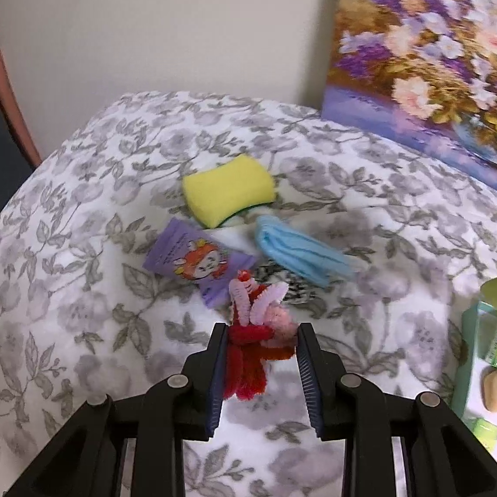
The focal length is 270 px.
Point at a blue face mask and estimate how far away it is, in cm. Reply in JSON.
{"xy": [291, 248], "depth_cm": 21.8}
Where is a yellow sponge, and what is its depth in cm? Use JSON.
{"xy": [216, 193], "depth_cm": 28.5}
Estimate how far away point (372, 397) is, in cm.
6.6
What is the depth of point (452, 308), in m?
0.245
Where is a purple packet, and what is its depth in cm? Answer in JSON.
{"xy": [185, 252], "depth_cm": 25.5}
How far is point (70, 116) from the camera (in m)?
0.688
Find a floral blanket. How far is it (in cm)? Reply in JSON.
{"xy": [56, 318], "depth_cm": 23.9}
